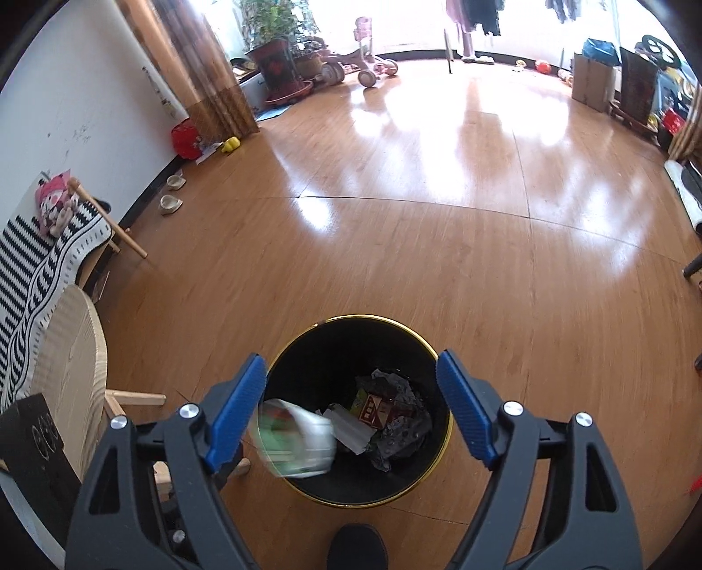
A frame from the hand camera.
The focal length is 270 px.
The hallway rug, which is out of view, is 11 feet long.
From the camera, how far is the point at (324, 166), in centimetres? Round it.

~106 cm

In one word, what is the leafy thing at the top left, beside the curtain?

Plant

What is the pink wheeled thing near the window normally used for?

For a child to ride on.

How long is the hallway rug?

11 feet

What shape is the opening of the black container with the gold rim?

Its opening is round.

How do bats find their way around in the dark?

Many bats use echolocation, making calls and listening for the echoes.

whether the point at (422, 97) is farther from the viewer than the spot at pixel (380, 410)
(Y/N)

Y

